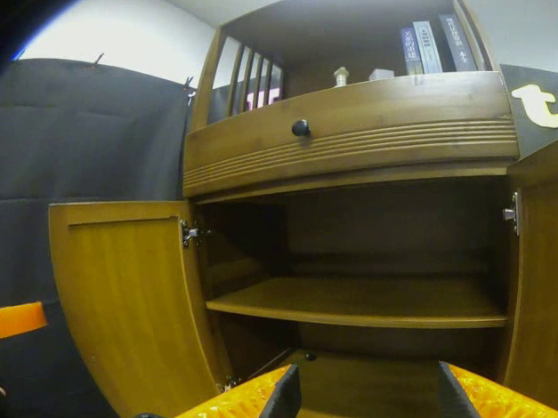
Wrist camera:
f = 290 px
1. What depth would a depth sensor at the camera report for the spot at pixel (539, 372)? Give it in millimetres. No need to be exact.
128 mm
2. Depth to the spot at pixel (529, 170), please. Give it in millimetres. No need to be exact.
193 mm
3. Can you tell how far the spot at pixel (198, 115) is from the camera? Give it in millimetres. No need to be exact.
583 mm
